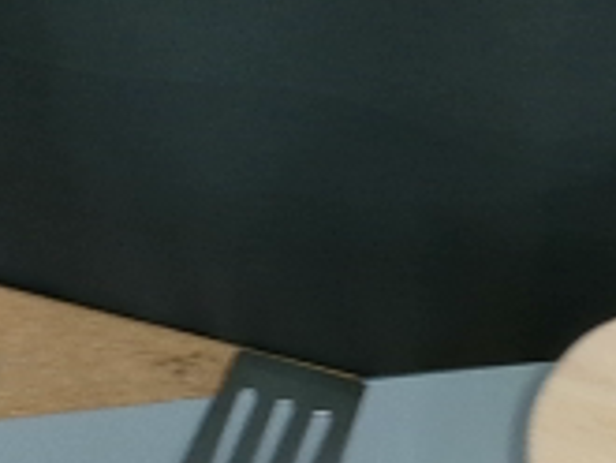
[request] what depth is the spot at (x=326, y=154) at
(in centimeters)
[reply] Approx. 49.0 centimeters.
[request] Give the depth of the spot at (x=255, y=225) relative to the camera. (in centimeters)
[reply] Approx. 54.4 centimeters.
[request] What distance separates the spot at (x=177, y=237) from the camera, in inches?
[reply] Approx. 22.4 inches.
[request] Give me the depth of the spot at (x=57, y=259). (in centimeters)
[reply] Approx. 61.6 centimeters.
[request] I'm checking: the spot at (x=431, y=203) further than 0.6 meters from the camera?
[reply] Nope.
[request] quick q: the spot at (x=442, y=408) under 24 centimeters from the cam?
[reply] Nope.
